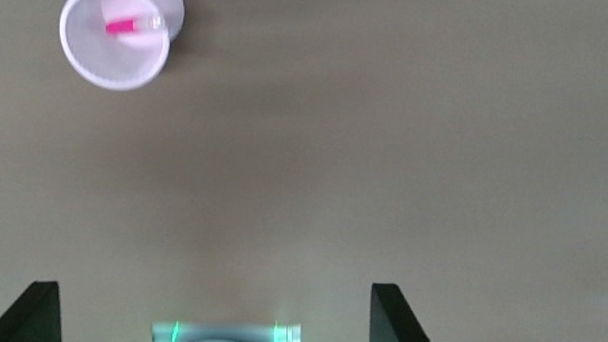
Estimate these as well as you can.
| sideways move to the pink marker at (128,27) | Left 0.111 m |
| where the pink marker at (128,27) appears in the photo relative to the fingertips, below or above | Above |
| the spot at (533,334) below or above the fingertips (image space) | Below |
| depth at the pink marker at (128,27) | 0.517 m |
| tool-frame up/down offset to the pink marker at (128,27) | Up 0.096 m |
